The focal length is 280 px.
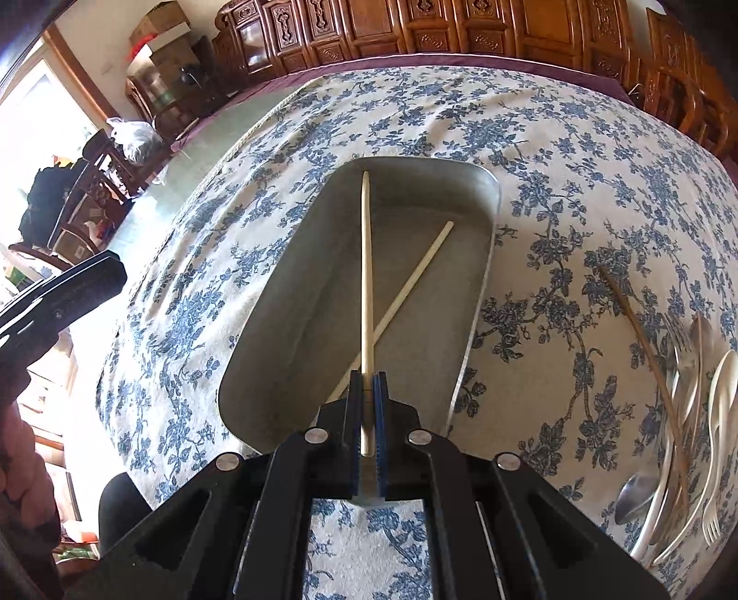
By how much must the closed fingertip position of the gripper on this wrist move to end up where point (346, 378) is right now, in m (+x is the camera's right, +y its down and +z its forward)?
(-0.015, 0.007, 0.053)

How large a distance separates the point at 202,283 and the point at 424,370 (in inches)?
9.62

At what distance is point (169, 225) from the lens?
0.367 m

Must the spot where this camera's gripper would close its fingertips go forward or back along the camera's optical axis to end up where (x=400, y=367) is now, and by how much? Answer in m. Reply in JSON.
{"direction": "forward", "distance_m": 0.048}

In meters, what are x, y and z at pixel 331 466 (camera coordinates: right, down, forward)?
(-0.010, 0.044, 0.071)

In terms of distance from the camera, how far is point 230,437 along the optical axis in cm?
18.3

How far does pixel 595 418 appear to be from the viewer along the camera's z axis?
125mm

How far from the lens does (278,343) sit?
182mm

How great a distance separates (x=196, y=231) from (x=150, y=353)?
170 millimetres

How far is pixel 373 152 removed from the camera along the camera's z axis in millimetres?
281

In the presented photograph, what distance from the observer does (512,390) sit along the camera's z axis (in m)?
0.151

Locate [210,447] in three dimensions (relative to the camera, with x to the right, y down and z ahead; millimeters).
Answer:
(-127, 110, 185)

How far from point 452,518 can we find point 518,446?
0.384 feet

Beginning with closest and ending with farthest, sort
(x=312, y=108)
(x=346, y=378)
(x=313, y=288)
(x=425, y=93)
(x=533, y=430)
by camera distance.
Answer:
(x=533, y=430)
(x=346, y=378)
(x=313, y=288)
(x=425, y=93)
(x=312, y=108)

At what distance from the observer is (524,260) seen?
184 millimetres

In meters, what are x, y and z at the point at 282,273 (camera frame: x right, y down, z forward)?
(-0.053, -0.024, 0.174)

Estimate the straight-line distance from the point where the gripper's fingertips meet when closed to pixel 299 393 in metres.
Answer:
0.076

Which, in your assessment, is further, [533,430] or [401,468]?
[533,430]

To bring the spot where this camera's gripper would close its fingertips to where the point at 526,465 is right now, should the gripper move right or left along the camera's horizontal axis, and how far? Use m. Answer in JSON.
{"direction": "right", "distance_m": 0.044}

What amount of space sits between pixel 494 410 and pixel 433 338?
0.198 feet

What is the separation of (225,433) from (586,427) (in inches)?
9.95

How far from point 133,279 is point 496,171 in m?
0.523

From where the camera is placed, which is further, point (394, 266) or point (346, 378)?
point (394, 266)

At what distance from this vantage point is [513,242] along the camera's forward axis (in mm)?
192

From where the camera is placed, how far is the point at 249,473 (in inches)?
2.65

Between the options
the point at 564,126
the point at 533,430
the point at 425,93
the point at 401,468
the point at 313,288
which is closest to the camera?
the point at 401,468

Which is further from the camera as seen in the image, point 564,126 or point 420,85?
point 420,85
